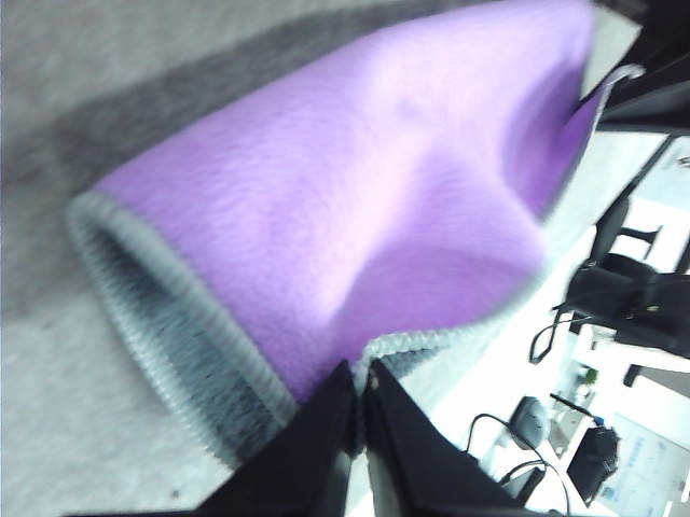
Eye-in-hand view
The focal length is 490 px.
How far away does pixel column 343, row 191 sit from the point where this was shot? 14.4 cm.
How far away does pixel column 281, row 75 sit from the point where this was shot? 13.9 cm.
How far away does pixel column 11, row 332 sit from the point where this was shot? 10.9 cm.
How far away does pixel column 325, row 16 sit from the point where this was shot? 14.4 cm.
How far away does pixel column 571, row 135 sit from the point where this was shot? 25.6 cm.
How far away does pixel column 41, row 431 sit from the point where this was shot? 12.3 cm.
